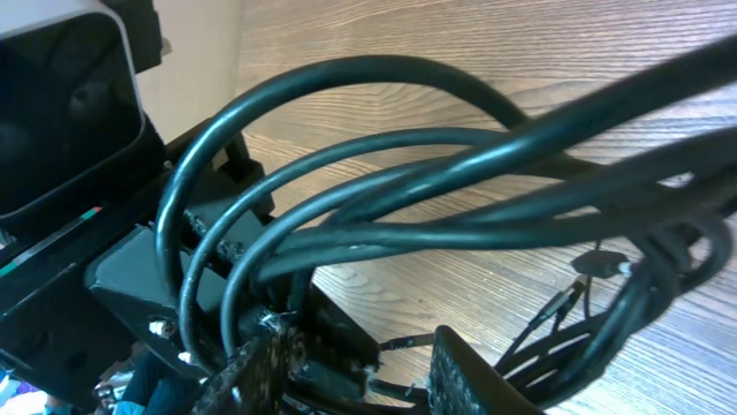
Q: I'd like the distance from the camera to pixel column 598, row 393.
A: Depth: 32.9 centimetres.
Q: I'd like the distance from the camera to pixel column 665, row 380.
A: Depth: 29.6 centimetres.
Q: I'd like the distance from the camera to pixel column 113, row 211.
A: Depth: 11.1 centimetres.
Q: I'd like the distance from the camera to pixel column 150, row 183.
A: Depth: 12.1 centimetres.
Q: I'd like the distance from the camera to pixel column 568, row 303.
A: Depth: 34.5 centimetres.
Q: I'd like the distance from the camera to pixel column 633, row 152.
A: Depth: 31.1 centimetres.
